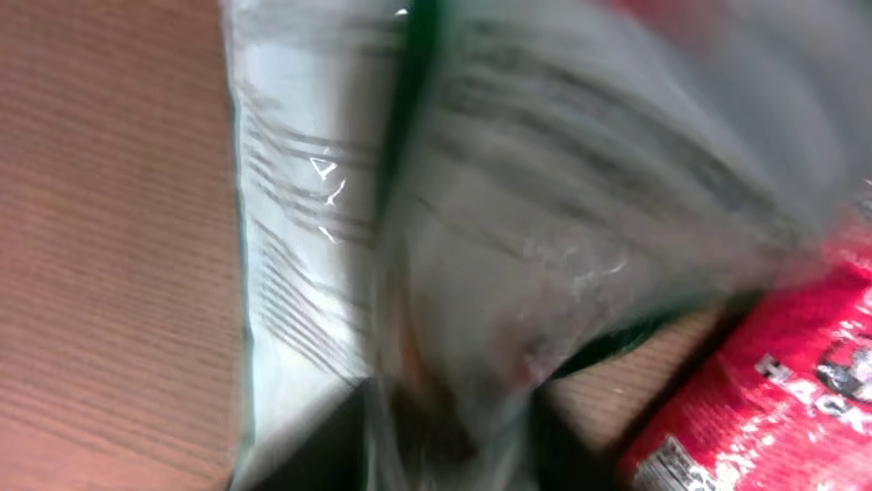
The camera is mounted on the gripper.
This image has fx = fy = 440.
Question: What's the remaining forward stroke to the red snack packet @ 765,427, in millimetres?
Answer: 14 millimetres

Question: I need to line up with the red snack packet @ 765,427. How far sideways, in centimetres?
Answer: 9.0 centimetres to the right

